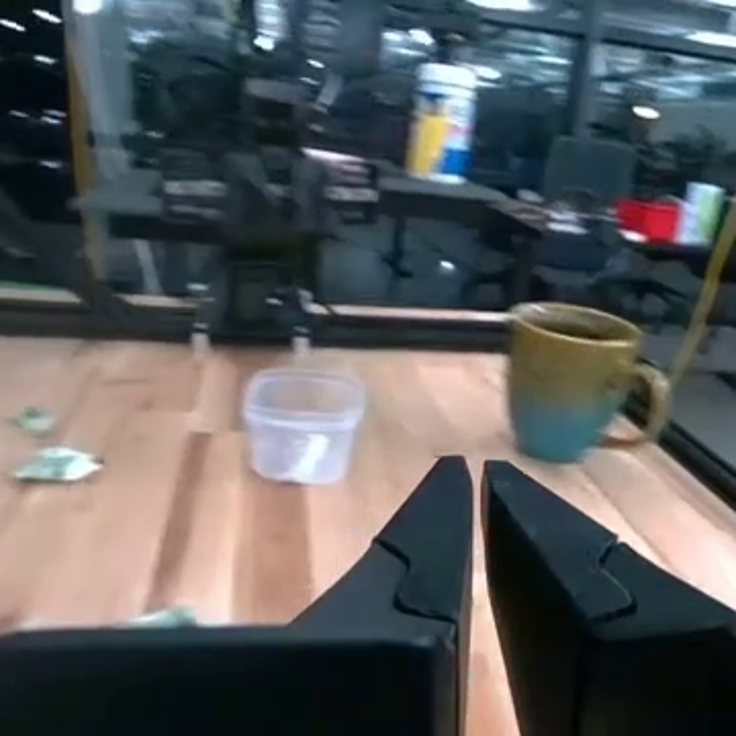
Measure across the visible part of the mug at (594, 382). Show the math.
Actual span ≈ 12.0 cm
Opposite edges: (508, 382), (667, 382)
Apparent span = 667 − 508 = 159 px
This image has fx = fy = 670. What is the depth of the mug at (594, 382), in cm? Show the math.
Distance = focal length × actual span ÷ apparent span = 670 × 12.0 ÷ 159 = 50.6 cm
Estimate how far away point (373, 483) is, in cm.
48.2
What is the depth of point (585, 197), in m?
2.927
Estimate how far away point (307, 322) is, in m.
0.760
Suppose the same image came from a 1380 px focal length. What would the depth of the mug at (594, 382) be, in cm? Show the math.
Distance = focal length × actual span ÷ apparent span = 1380 × 12.0 ÷ 159 = 104.2 cm
